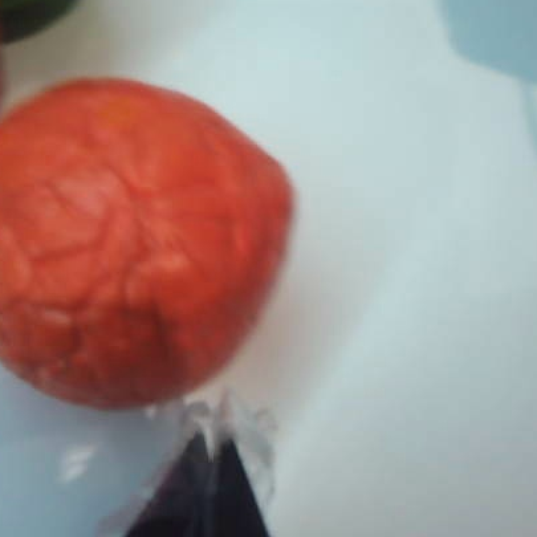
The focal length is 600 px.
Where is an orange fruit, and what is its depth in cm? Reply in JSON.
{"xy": [117, 222], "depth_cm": 10.3}
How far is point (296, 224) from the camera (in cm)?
19.0
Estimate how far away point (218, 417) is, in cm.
15.6
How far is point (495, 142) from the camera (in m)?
0.229
